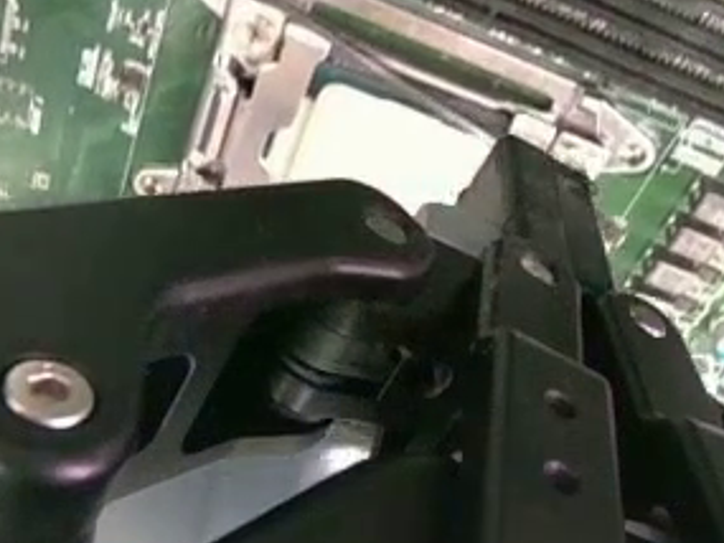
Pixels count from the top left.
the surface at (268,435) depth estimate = 107 mm
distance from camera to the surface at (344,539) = 77 mm
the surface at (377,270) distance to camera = 105 mm
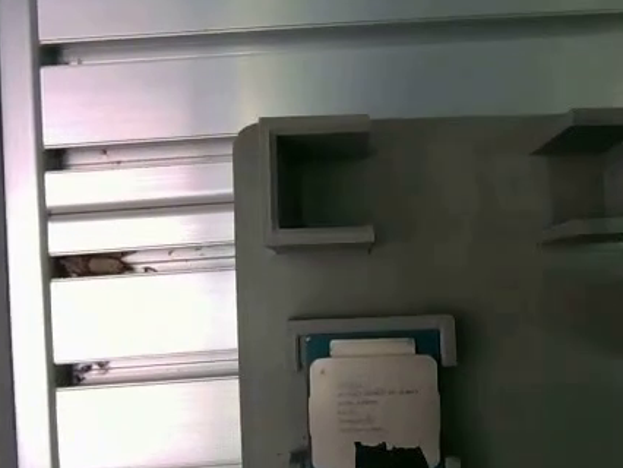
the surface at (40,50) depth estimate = 226 mm
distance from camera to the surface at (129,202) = 220 mm
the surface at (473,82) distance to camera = 215 mm
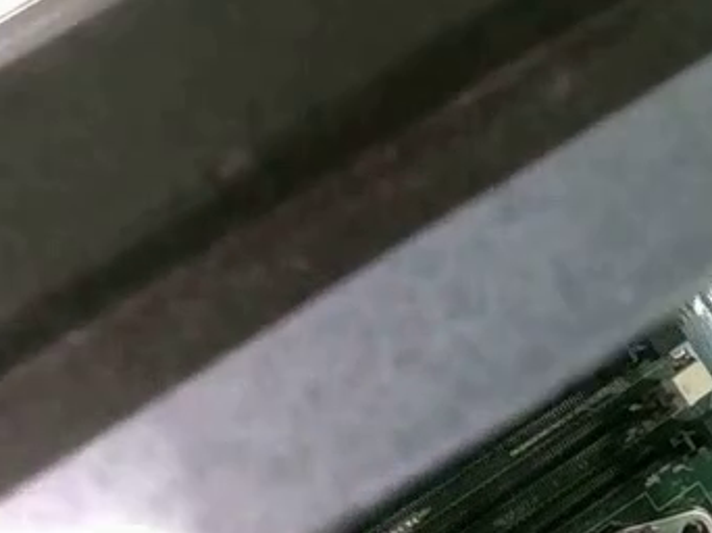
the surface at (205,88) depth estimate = 28 mm
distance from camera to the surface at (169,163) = 28 mm
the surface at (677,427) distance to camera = 164 mm
